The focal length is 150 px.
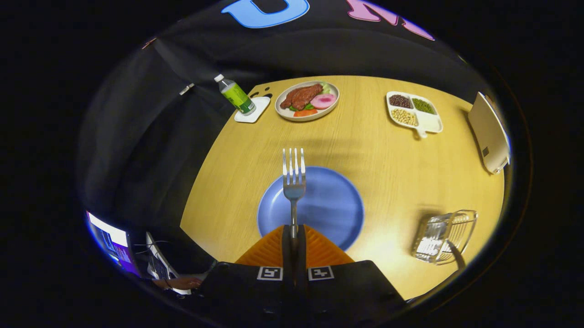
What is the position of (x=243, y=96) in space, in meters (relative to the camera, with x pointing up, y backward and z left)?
(0.290, -0.436, 0.179)

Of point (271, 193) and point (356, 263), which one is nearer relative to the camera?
point (356, 263)

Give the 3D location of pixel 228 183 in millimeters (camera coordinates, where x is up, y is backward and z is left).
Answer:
(-44, -386, 186)

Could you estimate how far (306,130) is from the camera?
37.4cm

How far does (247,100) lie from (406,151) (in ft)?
1.681

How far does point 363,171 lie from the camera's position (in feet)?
0.890

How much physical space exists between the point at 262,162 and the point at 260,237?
0.687 feet

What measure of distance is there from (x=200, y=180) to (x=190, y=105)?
59.0cm

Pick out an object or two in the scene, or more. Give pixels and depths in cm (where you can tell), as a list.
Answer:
- green-labelled bottle (235, 94): 41.0 cm
- tan box (490, 132)
- metal fork (293, 177)
- blue plate (328, 205): 26.3 cm
- table (373, 150): 28.1 cm
- wire cutlery holder (443, 236)

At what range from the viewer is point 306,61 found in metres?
0.432

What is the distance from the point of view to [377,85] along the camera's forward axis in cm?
35.8

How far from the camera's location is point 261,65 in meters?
0.484

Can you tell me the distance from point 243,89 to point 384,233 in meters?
0.903

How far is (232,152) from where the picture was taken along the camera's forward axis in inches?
17.37

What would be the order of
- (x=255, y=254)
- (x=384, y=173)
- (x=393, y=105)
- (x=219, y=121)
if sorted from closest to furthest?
1. (x=255, y=254)
2. (x=384, y=173)
3. (x=393, y=105)
4. (x=219, y=121)

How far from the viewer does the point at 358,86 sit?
1.262 ft

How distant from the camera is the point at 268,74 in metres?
0.544

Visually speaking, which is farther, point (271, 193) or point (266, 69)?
point (266, 69)
